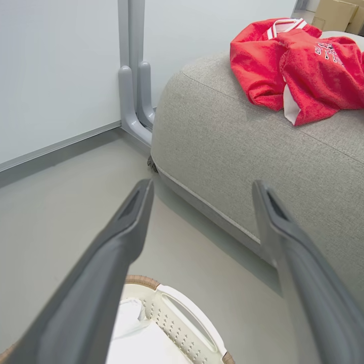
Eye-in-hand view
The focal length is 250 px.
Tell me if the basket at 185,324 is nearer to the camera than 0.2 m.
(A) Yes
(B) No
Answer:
(B)
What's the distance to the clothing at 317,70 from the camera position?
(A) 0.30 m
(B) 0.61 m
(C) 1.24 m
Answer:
(A)
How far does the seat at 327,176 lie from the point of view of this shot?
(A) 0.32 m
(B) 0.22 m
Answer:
(A)
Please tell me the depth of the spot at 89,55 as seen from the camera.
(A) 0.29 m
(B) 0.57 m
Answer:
(B)
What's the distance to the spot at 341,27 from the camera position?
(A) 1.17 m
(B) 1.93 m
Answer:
(B)
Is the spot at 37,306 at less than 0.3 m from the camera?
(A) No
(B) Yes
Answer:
(A)
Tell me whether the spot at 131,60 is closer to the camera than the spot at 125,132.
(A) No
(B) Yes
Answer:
(B)
